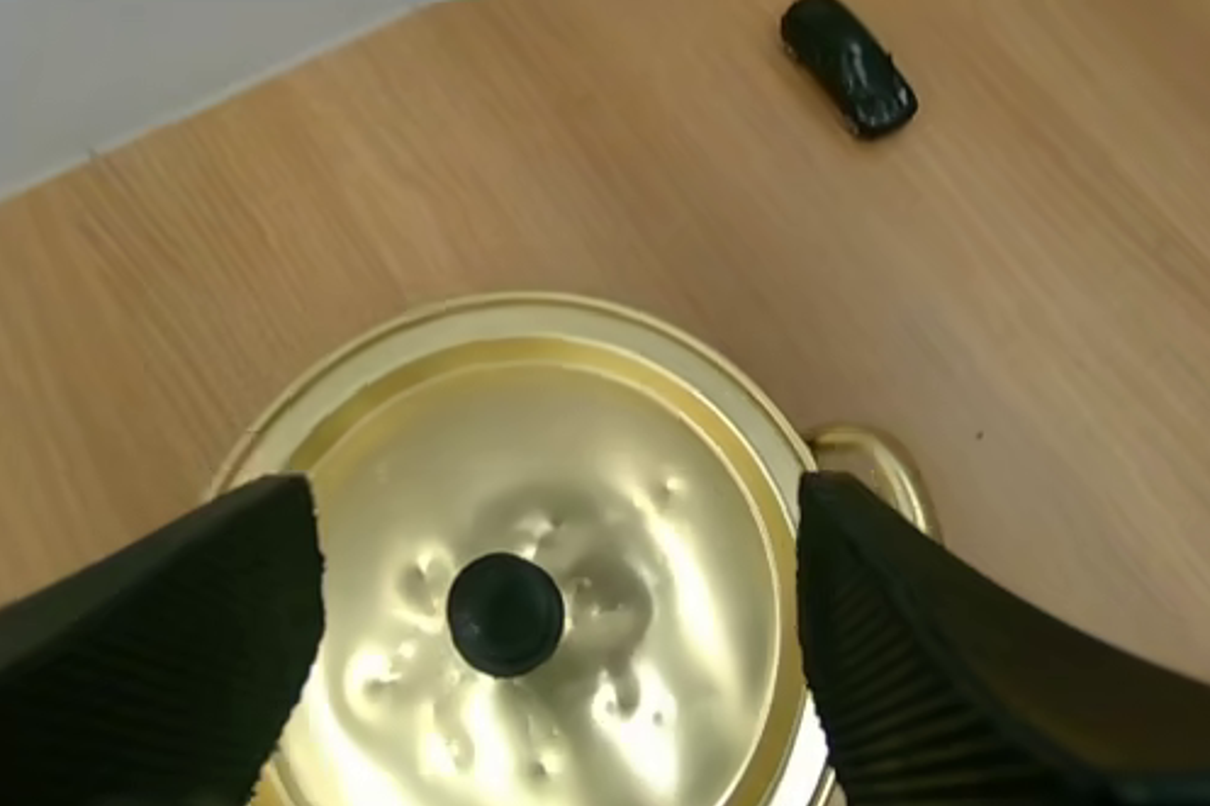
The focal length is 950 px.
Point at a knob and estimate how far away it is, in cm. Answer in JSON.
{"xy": [507, 614], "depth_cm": 20.6}
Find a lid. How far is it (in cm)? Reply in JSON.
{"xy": [619, 495], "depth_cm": 24.3}
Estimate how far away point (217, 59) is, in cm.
35.7
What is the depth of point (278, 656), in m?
0.108
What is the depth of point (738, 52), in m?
0.393
